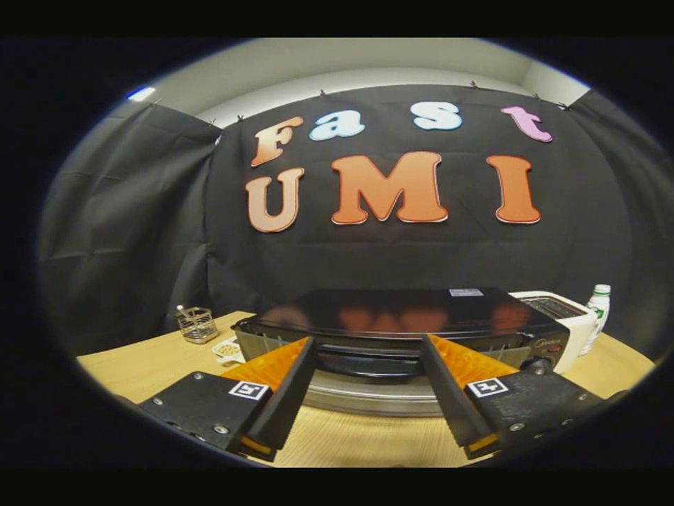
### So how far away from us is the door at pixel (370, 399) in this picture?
It's about 0.194 meters away.

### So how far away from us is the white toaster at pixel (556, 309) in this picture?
It's about 0.280 meters away.

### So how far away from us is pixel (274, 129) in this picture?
It's about 0.832 meters away.

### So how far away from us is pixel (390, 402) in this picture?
It's about 0.187 meters away.

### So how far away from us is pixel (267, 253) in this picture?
It's about 0.858 meters away.

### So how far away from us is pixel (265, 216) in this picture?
It's about 0.849 meters away.

